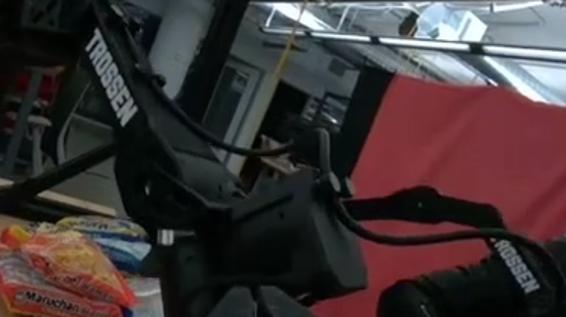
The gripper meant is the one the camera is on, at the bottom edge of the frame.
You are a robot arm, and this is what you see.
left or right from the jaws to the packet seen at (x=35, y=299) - left
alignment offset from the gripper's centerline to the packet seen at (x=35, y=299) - left 0.18 metres; down 0.17 metres
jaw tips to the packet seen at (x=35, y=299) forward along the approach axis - 0.32 metres
